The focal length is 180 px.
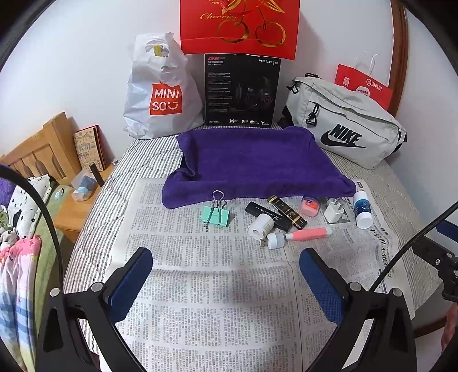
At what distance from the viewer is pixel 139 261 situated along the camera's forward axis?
87 mm

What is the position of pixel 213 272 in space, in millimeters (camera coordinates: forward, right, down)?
(221, -18, 99)

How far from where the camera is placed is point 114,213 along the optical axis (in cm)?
28.9

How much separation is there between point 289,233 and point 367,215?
16.7 cm

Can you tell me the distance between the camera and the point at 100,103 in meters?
0.502

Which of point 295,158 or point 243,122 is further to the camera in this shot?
point 243,122

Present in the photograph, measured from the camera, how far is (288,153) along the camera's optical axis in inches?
16.50

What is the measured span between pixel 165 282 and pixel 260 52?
549 millimetres

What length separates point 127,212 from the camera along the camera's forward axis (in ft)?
0.943

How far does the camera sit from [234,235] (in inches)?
10.51

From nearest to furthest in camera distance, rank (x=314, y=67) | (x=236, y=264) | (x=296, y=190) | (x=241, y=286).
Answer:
(x=241, y=286)
(x=236, y=264)
(x=296, y=190)
(x=314, y=67)

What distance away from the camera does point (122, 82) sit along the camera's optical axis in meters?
0.458

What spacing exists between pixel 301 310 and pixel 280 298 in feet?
0.116

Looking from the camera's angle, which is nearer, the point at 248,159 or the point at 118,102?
the point at 248,159

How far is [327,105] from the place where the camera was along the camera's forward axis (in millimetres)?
381

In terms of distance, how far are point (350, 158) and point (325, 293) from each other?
1.647 ft

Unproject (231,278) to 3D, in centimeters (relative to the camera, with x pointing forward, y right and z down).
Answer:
(21.4, 0.6, 10.4)

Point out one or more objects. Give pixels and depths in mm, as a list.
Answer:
- green binder clip (215, 215): 278 mm
- white charger (334, 211): 266 mm
- wooden bedside shelf (76, 200): 521 mm
- brown-gold box (288, 211): 286 mm
- white roll (260, 226): 247 mm
- pink pen-like tube (310, 233): 255 mm
